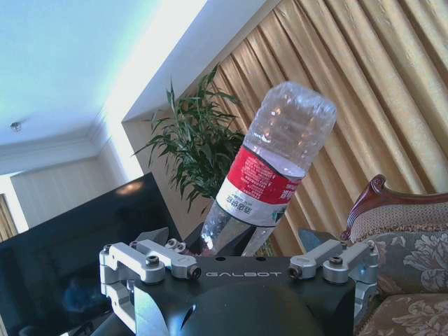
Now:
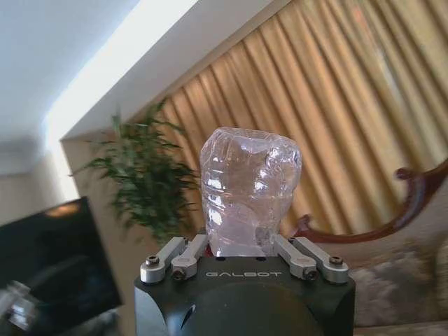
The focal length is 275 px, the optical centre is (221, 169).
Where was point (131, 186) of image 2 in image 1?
[191, 160]
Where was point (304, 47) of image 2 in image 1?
out of view
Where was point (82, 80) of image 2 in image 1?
[135, 60]
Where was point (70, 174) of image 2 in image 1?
[134, 153]
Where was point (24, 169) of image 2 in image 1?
[94, 153]
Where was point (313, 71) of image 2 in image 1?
[380, 11]
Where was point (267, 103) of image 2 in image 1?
[325, 57]
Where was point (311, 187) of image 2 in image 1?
[381, 145]
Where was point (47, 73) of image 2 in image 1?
[103, 58]
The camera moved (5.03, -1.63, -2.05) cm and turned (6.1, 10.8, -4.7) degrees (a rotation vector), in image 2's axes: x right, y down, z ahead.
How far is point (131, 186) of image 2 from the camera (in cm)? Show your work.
In image 1: (191, 160)
Lens distortion: small
Without the rotation = (191, 160) rotated by (-6.1, -10.8, 4.7) degrees = (136, 185)
Disparity in x = 136 - 131 = 5 px, too small to triangulate
Depth by eye ~ 201.0 cm
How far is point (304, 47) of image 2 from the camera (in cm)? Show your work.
In image 1: out of view, so can't triangulate
Depth by eye ~ 202.4 cm
